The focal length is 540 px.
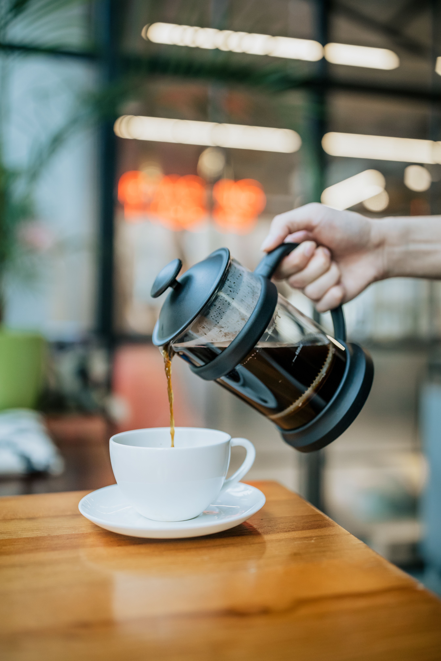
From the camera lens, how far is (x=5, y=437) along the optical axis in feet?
4.04

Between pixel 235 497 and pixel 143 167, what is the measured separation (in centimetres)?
235

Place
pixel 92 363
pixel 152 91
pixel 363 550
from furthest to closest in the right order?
pixel 152 91 > pixel 92 363 > pixel 363 550

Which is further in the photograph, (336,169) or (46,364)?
(336,169)

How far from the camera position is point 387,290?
2807 mm

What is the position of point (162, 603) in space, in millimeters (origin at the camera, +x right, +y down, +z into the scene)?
(-39, 182, 357)

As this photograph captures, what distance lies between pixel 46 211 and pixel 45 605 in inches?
94.2

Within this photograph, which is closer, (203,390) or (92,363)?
(92,363)

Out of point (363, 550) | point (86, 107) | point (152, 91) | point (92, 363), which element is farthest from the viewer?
point (152, 91)

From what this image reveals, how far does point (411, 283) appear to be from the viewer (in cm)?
279

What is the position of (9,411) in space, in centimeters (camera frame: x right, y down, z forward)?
(-62, 24, 158)

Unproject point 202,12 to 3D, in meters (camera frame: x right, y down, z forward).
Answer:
(-0.05, -0.96, 1.62)

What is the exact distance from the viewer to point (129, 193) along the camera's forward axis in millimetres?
2652

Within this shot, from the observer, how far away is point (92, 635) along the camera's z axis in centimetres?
32

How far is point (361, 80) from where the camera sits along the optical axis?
2.88 meters

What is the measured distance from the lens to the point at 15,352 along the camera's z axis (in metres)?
1.59

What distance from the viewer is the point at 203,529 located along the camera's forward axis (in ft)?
1.52

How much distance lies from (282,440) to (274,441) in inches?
10.1

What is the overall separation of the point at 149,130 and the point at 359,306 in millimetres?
1381

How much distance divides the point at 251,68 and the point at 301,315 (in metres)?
1.35

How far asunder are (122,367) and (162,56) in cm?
139

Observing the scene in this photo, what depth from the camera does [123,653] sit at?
302mm

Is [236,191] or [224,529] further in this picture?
[236,191]
